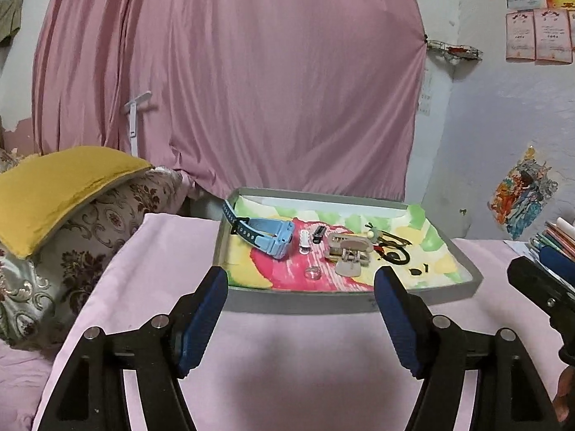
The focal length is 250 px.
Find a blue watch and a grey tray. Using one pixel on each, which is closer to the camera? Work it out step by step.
Blue watch: pixel (270, 239), depth: about 29.5 cm
Grey tray: pixel (340, 300), depth: about 23.4 cm
Comparison: 23.4 < 29.5
Closer to the camera: grey tray
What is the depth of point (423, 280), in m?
0.313
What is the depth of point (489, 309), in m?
0.265
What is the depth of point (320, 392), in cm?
16.4
